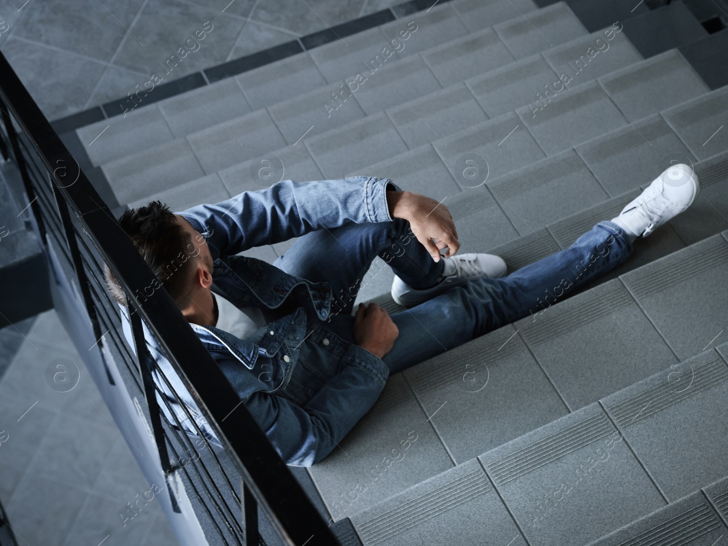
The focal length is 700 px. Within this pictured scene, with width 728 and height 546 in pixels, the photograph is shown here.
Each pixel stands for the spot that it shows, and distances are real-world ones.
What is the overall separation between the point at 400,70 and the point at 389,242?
5.43 feet

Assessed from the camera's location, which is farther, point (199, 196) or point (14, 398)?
point (14, 398)

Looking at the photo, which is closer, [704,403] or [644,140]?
[704,403]

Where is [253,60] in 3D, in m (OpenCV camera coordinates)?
(-0.61, -1.18, 3.88)

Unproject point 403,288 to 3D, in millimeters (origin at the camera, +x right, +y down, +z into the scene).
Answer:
(111, 43, 1960)

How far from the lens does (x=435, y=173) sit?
2482mm

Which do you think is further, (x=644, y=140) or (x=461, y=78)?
(x=461, y=78)

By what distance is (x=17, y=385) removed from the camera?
156 inches

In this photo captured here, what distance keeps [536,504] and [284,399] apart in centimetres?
56

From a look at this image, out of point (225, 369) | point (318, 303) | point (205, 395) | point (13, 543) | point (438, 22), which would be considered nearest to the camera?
point (205, 395)

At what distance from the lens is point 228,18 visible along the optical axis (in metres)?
4.06

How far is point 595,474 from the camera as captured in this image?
1.46m

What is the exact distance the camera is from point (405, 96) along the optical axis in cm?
311

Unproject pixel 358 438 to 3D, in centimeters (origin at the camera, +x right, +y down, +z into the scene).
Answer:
(-1, 38, 162)

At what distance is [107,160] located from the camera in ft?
10.3

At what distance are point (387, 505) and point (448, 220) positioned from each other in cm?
63

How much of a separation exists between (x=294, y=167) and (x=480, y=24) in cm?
159

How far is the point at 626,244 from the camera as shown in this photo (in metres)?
1.97

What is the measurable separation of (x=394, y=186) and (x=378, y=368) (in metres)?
0.43

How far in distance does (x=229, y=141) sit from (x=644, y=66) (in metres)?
1.71

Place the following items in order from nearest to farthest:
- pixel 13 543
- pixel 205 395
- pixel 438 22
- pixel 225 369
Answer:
1. pixel 205 395
2. pixel 225 369
3. pixel 13 543
4. pixel 438 22

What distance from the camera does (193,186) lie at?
2587 mm

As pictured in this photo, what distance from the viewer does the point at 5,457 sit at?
3.90 metres
